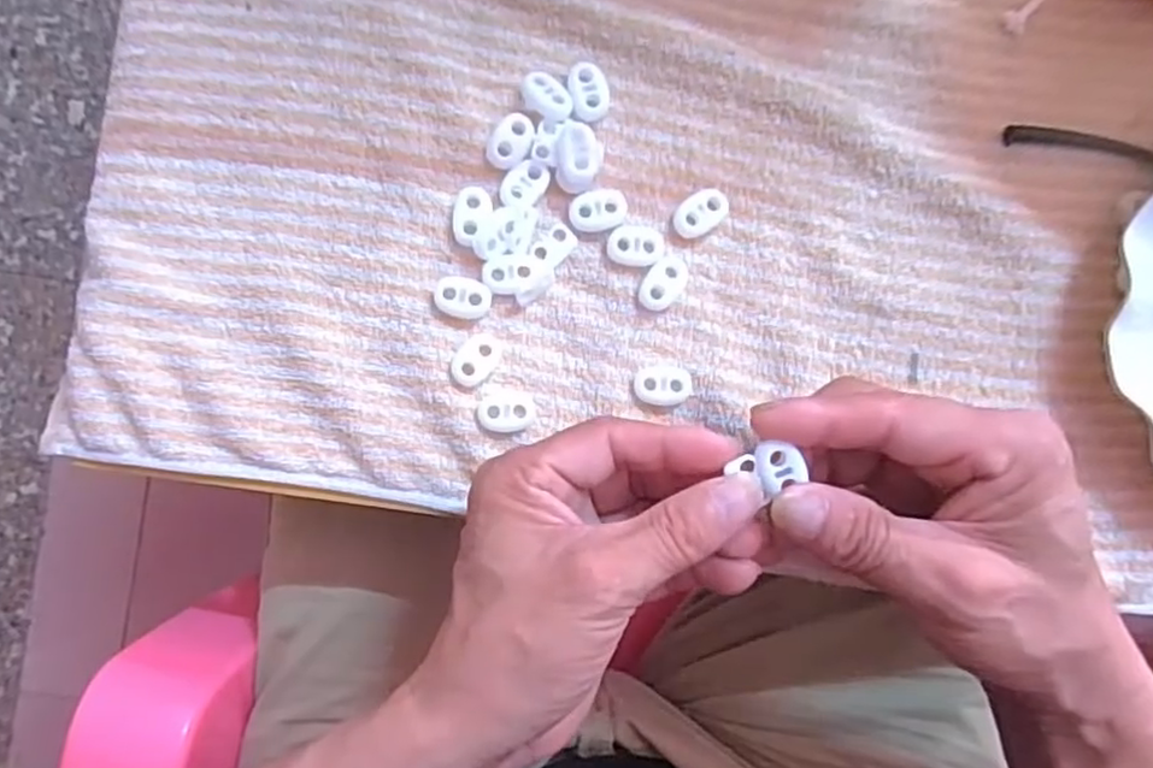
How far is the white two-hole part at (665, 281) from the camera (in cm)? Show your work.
Edges: (662, 258), (662, 311)
Physical span: about 2.1 cm
Span in pixels = 311 - 258 = 53 px
Focal length: about 770 px
Depth = focal length * physical span / span in pixels = 770 * 2.1 / 53 = 30.5 cm
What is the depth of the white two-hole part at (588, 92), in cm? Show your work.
Edges: (582, 62), (596, 122)
Physical span: about 2.4 cm
Span in pixels = sqrt((596 - 582)^2 + (122 - 62)^2) = 62 px
Depth = focal length * physical span / span in pixels = 770 * 2.4 / 62 = 29.8 cm
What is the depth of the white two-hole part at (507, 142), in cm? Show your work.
Edges: (526, 116), (495, 168)
Physical span: about 2.4 cm
Span in pixels = sqrt((526 - 495)^2 + (168 - 116)^2) = 61 px
Depth = focal length * physical span / span in pixels = 770 * 2.4 / 61 = 30.3 cm
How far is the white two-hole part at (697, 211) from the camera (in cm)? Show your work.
Edges: (675, 234), (725, 195)
Physical span: about 2.5 cm
Span in pixels = sqrt((725 - 675)^2 + (234 - 195)^2) = 63 px
Depth = focal length * physical span / span in pixels = 770 * 2.5 / 63 = 30.6 cm
